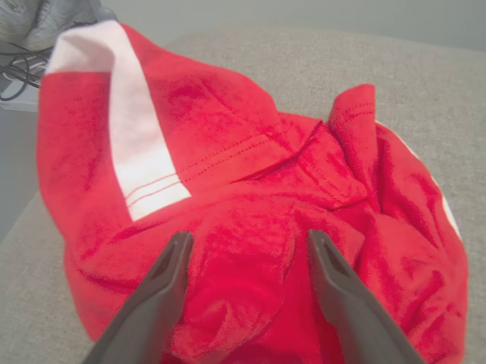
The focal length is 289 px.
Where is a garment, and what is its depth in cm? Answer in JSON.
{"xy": [232, 141], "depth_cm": 14.7}
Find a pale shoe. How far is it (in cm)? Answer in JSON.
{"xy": [26, 18], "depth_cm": 79.0}
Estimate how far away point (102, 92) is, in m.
0.127
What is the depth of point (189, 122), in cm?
14.2
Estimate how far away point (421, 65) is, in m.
0.230
